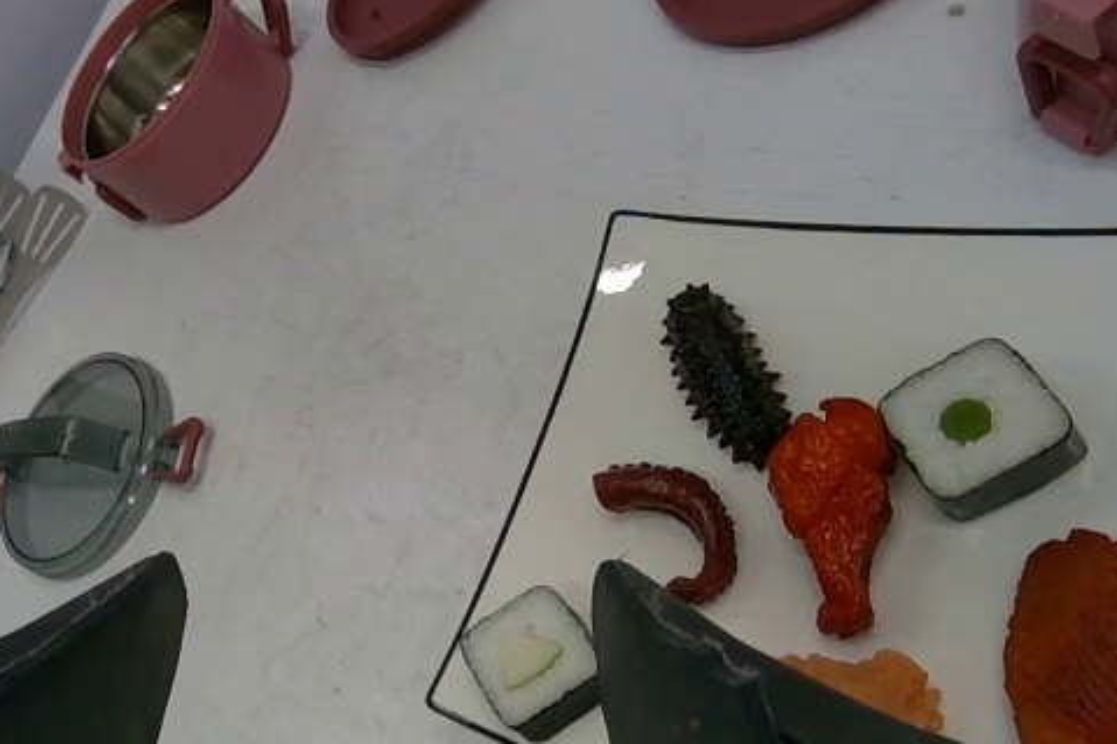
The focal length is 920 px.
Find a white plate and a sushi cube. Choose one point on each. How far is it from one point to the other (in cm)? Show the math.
White plate: pixel (852, 306), depth ≈ 32.9 cm
Sushi cube: pixel (975, 423), depth ≈ 26.6 cm
Gap in the image plane ≈ 4.7 cm
Depth gap = 32.9 - 26.6 = 6.3 cm
Straight-line distance = √(gap in the image plane² + depth gap²) = √(4.7² + 6.3²) = 7.9 cm
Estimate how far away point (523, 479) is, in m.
0.378
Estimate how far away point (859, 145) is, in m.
0.351
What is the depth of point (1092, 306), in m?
0.285
